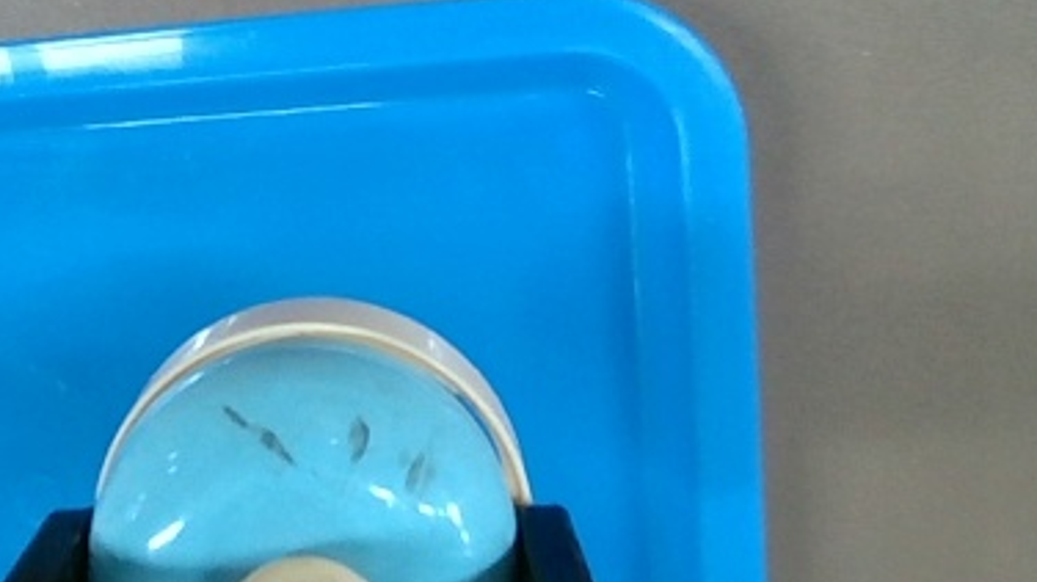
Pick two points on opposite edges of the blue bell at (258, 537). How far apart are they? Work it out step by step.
True size ≈ 5.3 cm
Opposite edges: (93, 521), (513, 564)
Size in the image = √((513 − 93)² + (564 − 521)²) = 422 px
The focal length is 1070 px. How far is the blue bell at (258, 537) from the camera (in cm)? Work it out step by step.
Distance from the camera = focal length × true size ÷ size in the image = 1070 × 5.3 ÷ 422 = 13.4 cm
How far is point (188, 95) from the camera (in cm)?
26.2
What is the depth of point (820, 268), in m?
0.26
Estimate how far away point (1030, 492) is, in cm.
25.8
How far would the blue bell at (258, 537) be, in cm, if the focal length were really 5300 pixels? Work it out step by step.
Distance from the camera = focal length × true size ÷ size in the image = 5300 × 5.3 ÷ 422 = 66.6 cm
